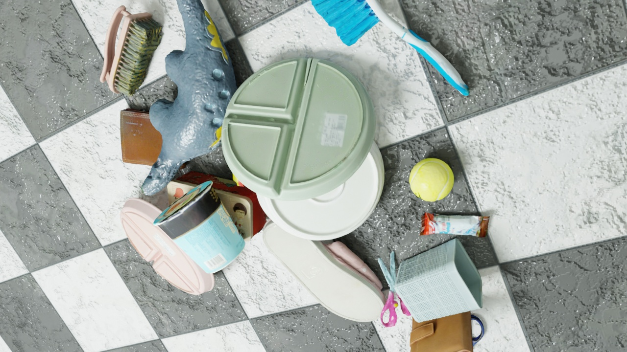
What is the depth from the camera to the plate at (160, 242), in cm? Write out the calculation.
Edges: (125, 201), (200, 294)
Real size parallel to the image plane ≈ 22.2 cm
Size in pixels = sqrt((200 - 125)^2 + (294 - 201)^2) = 119 px
Focal length ≈ 450 px
Distance from the camera = focal length * real size / size in pixels = 450 * 22.2 / 119 = 83.9 cm
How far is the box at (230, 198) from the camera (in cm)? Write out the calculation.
Edges: (169, 182), (263, 226)
Real size parallel to the image plane ≈ 18.5 cm
Size in pixels = sqrt((263 - 169)^2 + (226 - 182)^2) = 104 px
Distance from the camera = focal length * real size / size in pixels = 450 * 18.5 / 104 = 80.0 cm
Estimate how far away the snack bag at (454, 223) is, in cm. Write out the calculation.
Edges: (421, 223), (487, 227)
Real size parallel to the image plane ≈ 10.5 cm
Size in pixels = sqrt((487 - 421)^2 + (227 - 223)^2) = 66 px
Distance from the camera = focal length * real size / size in pixels = 450 * 10.5 / 66 = 71.6 cm
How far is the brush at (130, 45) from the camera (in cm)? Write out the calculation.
Edges: (142, 12), (117, 93)
Real size parallel to the image plane ≈ 13.9 cm
Size in pixels = sqrt((142 - 117)^2 + (93 - 12)^2) = 85 px
Distance from the camera = focal length * real size / size in pixels = 450 * 13.9 / 85 = 73.6 cm
